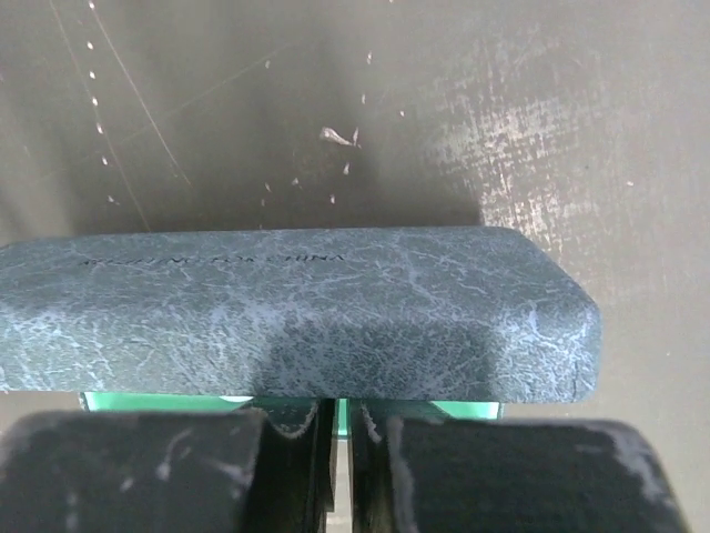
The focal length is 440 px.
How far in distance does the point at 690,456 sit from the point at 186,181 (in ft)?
0.738

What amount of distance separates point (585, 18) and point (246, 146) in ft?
0.367

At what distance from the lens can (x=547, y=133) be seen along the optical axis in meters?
0.139

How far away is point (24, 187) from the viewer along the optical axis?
6.27 inches

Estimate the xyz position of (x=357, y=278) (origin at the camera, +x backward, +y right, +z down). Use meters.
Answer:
(-0.091, 0.001, 0.002)

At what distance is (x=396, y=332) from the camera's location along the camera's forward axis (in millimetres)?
74

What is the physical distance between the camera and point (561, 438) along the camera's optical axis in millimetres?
34

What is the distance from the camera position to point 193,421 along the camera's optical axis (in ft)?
0.114

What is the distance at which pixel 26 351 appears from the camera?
0.268 ft

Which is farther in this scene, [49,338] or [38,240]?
[38,240]

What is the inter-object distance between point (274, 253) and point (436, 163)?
67mm

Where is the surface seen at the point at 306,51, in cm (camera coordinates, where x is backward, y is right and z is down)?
(-13.6, -1.5, -6.9)

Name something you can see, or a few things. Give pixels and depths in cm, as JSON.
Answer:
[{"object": "lid", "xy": [290, 312], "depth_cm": 7.7}]

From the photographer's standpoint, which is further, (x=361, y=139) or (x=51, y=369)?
(x=361, y=139)

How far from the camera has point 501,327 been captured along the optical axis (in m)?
0.072

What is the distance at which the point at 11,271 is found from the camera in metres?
0.103

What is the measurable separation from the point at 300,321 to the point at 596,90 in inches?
4.76

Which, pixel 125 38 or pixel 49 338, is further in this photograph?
pixel 125 38
